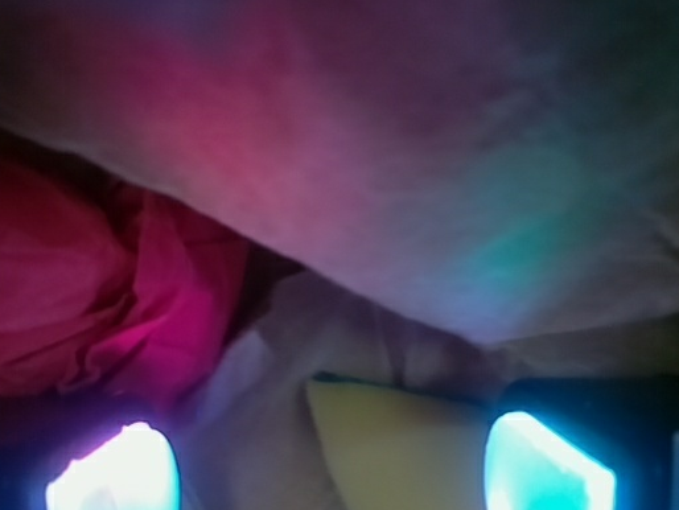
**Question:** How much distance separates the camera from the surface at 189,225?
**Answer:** roughly 6.4 centimeters

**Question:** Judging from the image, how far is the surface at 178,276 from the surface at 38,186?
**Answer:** roughly 2.1 centimeters

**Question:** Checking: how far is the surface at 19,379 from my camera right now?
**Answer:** roughly 5.4 centimeters

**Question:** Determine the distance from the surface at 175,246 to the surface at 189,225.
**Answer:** roughly 0.5 centimeters

